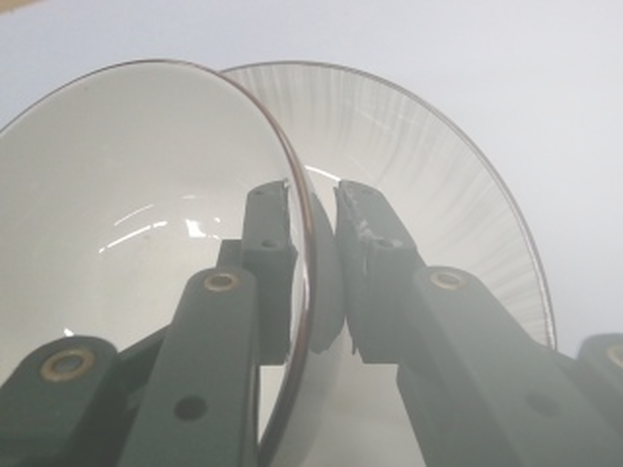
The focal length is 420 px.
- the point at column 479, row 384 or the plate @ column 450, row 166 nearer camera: The point at column 479, row 384.
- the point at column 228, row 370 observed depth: 5.4 centimeters.
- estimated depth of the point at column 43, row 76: 26.3 centimeters.
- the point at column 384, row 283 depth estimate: 8.0 centimeters.
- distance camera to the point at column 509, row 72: 15.2 centimeters.
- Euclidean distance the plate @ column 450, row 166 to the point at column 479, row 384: 7.6 centimeters.
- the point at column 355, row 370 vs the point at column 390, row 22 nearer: The point at column 355, row 370.
